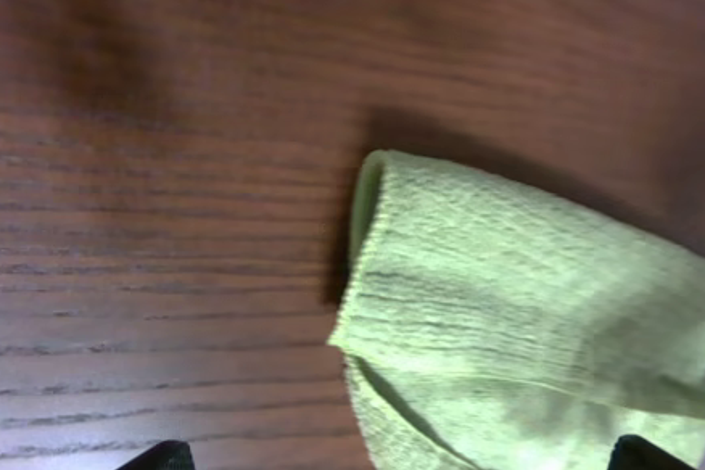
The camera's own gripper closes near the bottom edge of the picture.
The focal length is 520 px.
How far to the side of the end effector does the cloth seen at [543, 335] lie, in millimeters? Reply in plain English.
Answer:
The left/right displacement of the cloth seen at [543, 335] relative to the tool tip is 70 millimeters to the right.
How far away along the pointing direction is the cloth seen at [543, 335] from the gripper fingertips, in millimeters? Reply in plain English.
Answer:
Depth-wise, along the approach, the cloth seen at [543, 335] lies in front of the fingers by 133 millimeters.
